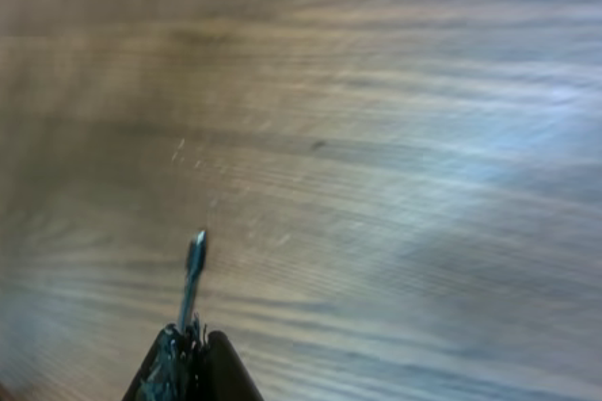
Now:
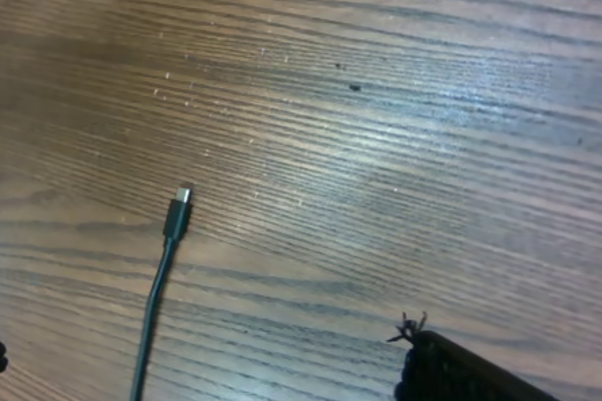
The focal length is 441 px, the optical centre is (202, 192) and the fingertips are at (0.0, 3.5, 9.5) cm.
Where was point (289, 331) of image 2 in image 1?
[286, 345]
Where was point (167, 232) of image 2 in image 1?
[188, 267]
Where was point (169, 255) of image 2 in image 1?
[192, 286]
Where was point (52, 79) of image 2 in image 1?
[102, 150]
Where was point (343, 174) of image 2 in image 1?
[316, 215]
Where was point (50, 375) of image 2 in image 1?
[115, 382]
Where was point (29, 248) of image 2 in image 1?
[95, 282]
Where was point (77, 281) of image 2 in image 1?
[130, 307]
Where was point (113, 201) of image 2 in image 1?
[151, 242]
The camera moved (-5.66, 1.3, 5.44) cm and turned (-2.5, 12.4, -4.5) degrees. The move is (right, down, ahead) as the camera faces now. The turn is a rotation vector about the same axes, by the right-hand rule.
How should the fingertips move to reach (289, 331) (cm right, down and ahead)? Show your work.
Same point in image 1: (286, 345)
Lens distortion: small
With the camera's turn undone = (286, 345) rotated by (2.5, -12.4, 4.5) degrees = (178, 324)
Disparity in x = 178 - 289 = -111 px
Pixels from centre = 178 - 202 = -24 px
Depth = (focal length * move right - pixels from centre * move ahead) / disparity = (441 * (-5.66) - (-24) * 5.44) / (-111) = (-2496.06 - (-130.56)) / (-111) = -2365.5 / (-111) = 21.3 cm
Right of the camera = (x - centre x) * depth / focal length = (289 - 202) * 21.3 / 441 = 4.2 cm
Down from the camera = (y - centre y) * depth / focal length = (331 - 192) * 21.3 / 441 = 6.7 cm
Offset = (right, down, depth) - fingertips = (4.2, 6.7, 21.3) - (0.0, 3.5, 9.5) = (4.2, 3.2, 11.8) cm
Between the fingers? no
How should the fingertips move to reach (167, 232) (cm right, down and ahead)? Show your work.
Same point in image 1: (188, 267)
Lens distortion: small
With the camera's turn undone = (188, 267) rotated by (2.5, -12.4, 4.5) degrees = (85, 244)
Disparity in x = 85 - 167 = -82 px
Pixels from centre = 85 - 202 = -117 px
Depth = (focal length * move right - pixels from centre * move ahead) / disparity = (441 * (-5.66) - (-117) * 5.44) / (-82) = (-2496.06 - (-636.48)) / (-82) = -1859.58 / (-82) = 22.7 cm
Right of the camera = (x - centre x) * depth / focal length = (167 - 202) * 22.7 / 441 = -1.8 cm
Down from the camera = (y - centre y) * depth / focal length = (232 - 192) * 22.7 / 441 = 2.1 cm
Offset = (right, down, depth) - fingertips = (-1.8, 2.1, 22.7) - (0.0, 3.5, 9.5) = (-1.8, -1.4, 13.2) cm
Between the fingers? no
